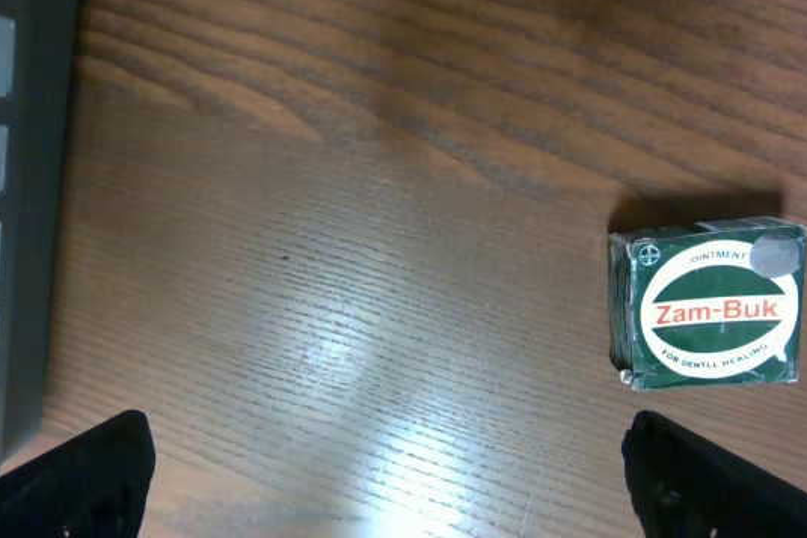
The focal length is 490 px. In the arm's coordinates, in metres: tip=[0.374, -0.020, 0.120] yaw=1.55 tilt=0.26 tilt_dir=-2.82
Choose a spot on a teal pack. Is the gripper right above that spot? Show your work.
Teal pack: pixel (706, 279)
Where the gripper would land: (407, 283)
Error right in the image ≈ 0.114 m
Error up in the image ≈ 0.011 m
Image right, in the arm's axes = (cos(yaw), sin(yaw)) = (cos(1.55), sin(1.55)) = (0.021, 1.000)
Image up, in the arm's axes = (-sin(yaw), cos(yaw)) = (-1.000, 0.021)
Move = error right × image right + error up × image up = 0.114 × (0.021, 1.000) + 0.011 × (-1.000, 0.021) = (-0.009, 0.114) m
Target = tip + move = (0.374, -0.020) + (-0.009, 0.114) = (0.365, 0.094) m
Length of the move = √((-0.009)² + 0.114²) = 0.114 m
Lined up (within 0.02 m)? 0.114 ≥ 0.02, so no
